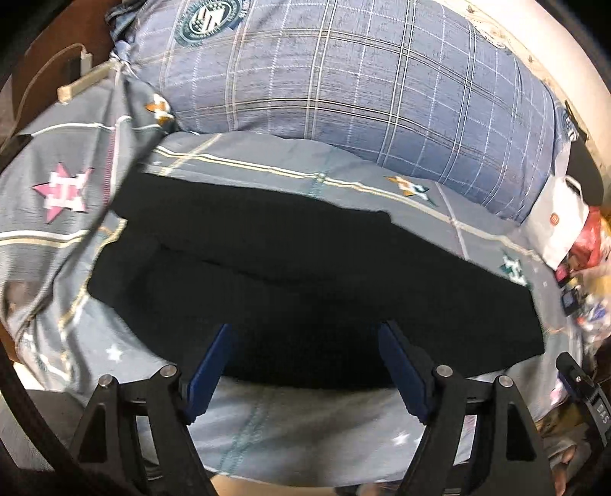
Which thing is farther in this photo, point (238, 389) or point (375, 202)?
point (375, 202)

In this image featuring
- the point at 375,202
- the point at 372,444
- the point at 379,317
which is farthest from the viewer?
the point at 375,202

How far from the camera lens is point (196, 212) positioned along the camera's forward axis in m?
0.231

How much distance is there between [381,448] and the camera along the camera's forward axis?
152 millimetres

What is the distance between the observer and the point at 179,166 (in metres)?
0.311

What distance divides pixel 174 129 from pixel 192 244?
36.5 centimetres

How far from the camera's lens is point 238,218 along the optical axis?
0.233 metres

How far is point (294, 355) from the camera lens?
7.10 inches

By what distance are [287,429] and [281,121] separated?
470 millimetres

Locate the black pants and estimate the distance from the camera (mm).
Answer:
(305, 289), 211 mm

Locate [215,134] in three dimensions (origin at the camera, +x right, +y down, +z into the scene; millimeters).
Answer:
(-176, -251, 391)

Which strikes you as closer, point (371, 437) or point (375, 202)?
point (371, 437)

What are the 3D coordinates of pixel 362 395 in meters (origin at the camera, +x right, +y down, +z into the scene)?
(0.049, 0.115, 0.173)

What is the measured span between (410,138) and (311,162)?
224 mm

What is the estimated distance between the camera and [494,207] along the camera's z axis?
1.509 feet

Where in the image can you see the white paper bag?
(561,225)

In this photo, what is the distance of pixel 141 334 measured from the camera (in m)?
0.162

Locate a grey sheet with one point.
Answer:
(305, 427)

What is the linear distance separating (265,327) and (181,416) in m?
0.132

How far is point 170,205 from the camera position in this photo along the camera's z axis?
233 mm

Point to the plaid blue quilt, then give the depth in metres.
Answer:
[343,88], 0.345 metres
